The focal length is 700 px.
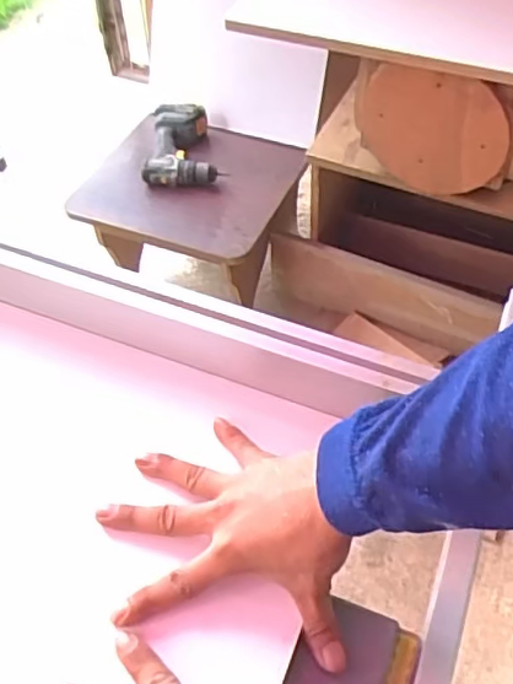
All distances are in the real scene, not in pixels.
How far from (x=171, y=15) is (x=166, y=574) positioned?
1540mm

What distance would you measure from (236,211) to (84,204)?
31.4 cm

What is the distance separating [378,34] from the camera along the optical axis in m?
1.34

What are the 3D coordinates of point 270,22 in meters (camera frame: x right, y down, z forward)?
(0.026, -0.597, 1.297)

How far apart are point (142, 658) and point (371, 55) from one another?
0.94m

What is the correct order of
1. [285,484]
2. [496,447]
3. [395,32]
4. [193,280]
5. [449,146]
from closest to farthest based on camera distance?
[496,447]
[285,484]
[449,146]
[395,32]
[193,280]

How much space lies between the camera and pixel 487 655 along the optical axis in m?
1.22

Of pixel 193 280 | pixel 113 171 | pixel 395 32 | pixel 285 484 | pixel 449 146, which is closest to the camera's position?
pixel 285 484

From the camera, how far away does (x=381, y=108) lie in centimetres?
118.1

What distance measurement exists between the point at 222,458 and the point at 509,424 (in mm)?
241

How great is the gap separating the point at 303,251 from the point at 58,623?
120.0 centimetres

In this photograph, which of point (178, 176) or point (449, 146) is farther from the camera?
point (178, 176)

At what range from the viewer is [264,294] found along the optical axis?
172.8cm

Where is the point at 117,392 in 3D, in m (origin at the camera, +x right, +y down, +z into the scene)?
(-0.111, 0.040, 0.565)

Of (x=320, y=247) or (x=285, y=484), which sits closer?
(x=285, y=484)

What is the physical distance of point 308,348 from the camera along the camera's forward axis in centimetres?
51.2

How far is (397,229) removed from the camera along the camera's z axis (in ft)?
5.37

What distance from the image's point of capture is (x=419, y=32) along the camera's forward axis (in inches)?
52.69

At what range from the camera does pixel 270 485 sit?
44.8 cm

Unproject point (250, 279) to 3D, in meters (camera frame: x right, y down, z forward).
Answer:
(-0.011, -0.133, 1.492)

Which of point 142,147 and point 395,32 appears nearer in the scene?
point 395,32

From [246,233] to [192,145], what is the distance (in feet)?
1.05

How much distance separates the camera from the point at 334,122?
1395 mm
